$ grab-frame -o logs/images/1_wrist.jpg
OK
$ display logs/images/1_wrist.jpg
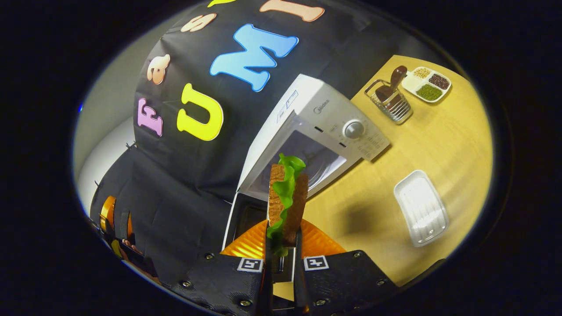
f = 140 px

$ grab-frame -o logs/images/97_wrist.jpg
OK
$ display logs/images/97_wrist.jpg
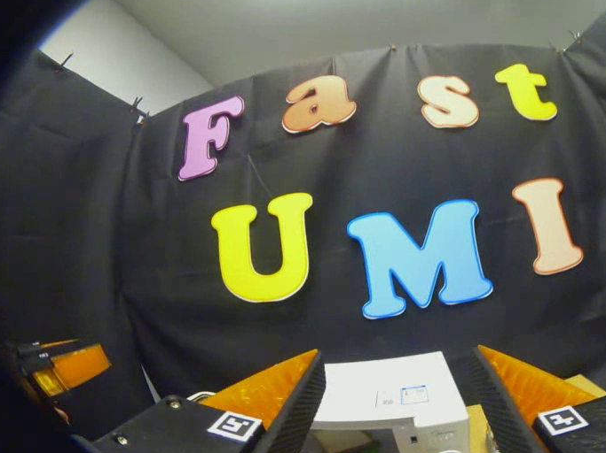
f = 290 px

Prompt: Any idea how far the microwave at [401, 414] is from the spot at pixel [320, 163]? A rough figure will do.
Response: 69 centimeters

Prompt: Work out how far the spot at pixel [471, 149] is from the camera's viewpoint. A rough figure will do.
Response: 68 centimeters

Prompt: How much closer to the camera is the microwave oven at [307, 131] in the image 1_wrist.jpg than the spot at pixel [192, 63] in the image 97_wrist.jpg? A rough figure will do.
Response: 151 centimeters

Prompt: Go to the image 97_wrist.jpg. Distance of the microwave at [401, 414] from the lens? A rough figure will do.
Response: 32 centimeters

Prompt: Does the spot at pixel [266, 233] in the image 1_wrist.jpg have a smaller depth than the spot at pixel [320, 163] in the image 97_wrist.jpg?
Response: yep

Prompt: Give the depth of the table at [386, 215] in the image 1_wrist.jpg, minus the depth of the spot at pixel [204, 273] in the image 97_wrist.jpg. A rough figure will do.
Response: -58 centimeters

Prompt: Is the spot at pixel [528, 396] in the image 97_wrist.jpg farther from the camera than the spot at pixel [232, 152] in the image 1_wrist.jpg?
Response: nope

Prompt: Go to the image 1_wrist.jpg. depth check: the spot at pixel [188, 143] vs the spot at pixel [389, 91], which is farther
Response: the spot at pixel [188, 143]

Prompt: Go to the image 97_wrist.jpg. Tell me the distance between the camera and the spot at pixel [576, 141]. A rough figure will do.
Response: 55 centimeters

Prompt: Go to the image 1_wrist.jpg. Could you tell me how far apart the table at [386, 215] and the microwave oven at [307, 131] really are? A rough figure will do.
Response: 28 centimeters

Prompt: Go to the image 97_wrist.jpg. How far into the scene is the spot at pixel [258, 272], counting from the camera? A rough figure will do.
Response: 77 centimeters

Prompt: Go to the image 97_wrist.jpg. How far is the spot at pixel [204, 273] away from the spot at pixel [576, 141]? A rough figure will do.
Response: 125 centimeters

